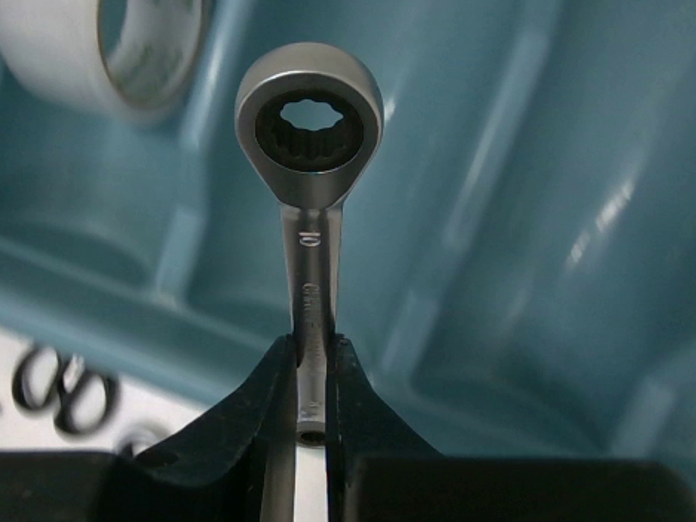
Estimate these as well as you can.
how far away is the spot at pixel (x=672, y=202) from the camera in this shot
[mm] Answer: Measured from the camera, the spot at pixel (x=672, y=202) is 289 millimeters away.
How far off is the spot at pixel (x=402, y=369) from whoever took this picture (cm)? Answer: The depth of the spot at pixel (x=402, y=369) is 28.4 centimeters.
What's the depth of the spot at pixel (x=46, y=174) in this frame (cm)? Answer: The spot at pixel (x=46, y=174) sits 32.2 centimeters from the camera.
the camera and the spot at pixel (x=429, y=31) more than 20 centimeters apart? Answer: yes
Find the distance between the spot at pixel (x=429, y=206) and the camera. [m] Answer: The estimated depth of the spot at pixel (x=429, y=206) from the camera is 0.282 meters.
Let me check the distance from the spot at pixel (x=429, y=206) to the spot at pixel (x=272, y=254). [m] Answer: The spot at pixel (x=429, y=206) and the spot at pixel (x=272, y=254) are 0.091 meters apart.
